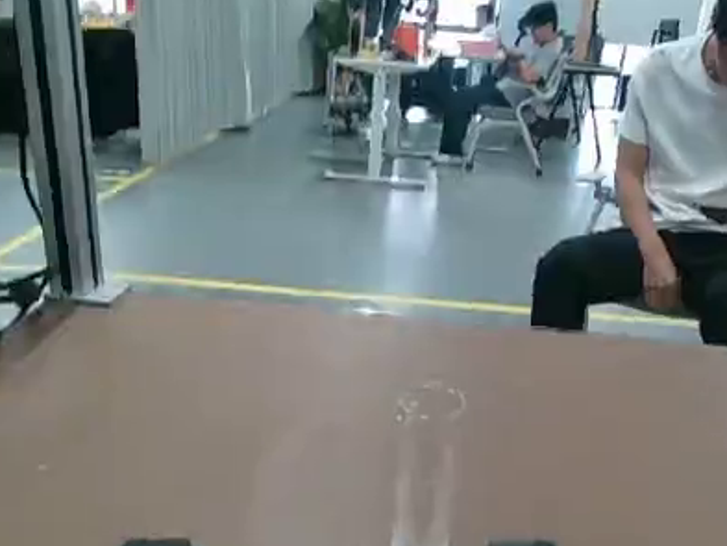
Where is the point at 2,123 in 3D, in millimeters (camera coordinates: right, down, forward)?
(-2407, -992, 4937)

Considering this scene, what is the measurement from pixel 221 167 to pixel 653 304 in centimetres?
363.7

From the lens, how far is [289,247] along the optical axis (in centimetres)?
334.3

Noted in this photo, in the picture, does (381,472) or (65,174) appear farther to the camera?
(65,174)

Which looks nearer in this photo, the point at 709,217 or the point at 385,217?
the point at 709,217

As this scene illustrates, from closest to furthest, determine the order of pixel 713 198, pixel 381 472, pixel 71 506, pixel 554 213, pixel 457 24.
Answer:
pixel 71 506, pixel 381 472, pixel 713 198, pixel 554 213, pixel 457 24

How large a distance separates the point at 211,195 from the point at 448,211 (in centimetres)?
133.7

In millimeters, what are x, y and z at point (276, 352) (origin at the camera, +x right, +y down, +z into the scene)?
(-73, 68, 607)

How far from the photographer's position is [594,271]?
1616 mm

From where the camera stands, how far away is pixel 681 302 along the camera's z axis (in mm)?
1577

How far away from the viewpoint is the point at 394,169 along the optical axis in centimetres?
498.3

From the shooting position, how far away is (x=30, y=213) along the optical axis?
352.5 cm

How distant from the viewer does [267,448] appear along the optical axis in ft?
1.548

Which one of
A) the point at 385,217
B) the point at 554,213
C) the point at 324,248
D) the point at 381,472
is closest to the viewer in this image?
the point at 381,472

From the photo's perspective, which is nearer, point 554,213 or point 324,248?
point 324,248

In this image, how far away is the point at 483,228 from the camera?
12.388 feet

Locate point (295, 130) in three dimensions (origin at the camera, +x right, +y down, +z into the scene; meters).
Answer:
(-0.574, -1.193, 6.196)

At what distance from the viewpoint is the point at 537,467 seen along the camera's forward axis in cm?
46.4

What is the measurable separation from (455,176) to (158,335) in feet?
14.366

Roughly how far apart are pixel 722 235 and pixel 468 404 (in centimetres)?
131.7

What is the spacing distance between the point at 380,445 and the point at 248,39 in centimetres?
600.5

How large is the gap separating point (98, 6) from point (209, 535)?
258.46 inches

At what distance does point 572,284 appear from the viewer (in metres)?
1.626
